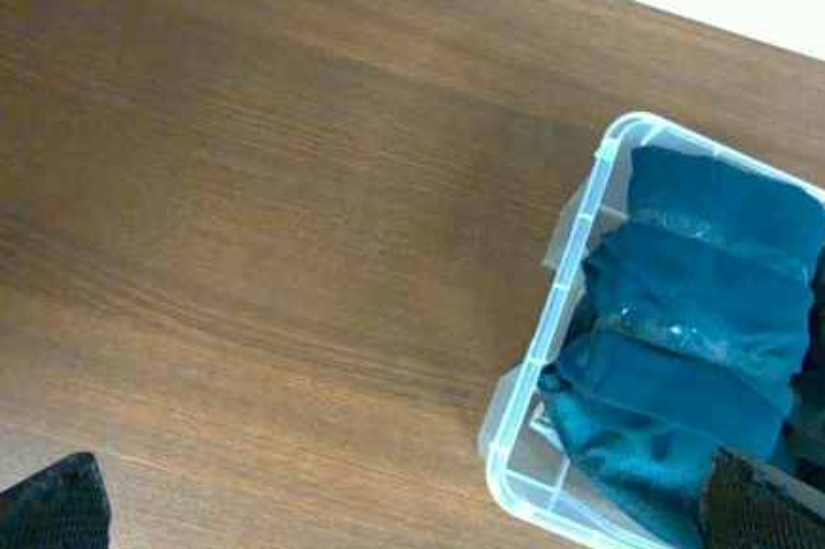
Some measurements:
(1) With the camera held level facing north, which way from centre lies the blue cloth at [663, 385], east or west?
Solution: East
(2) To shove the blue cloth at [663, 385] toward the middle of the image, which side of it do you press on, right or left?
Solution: Right
